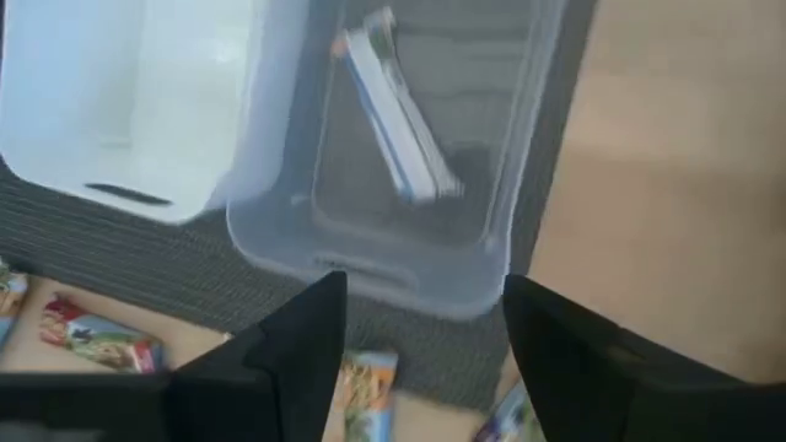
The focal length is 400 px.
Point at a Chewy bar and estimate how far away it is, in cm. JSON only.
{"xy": [116, 345], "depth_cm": 31.0}
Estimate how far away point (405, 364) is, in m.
0.28
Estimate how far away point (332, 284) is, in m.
0.09
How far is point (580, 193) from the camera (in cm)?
23.7
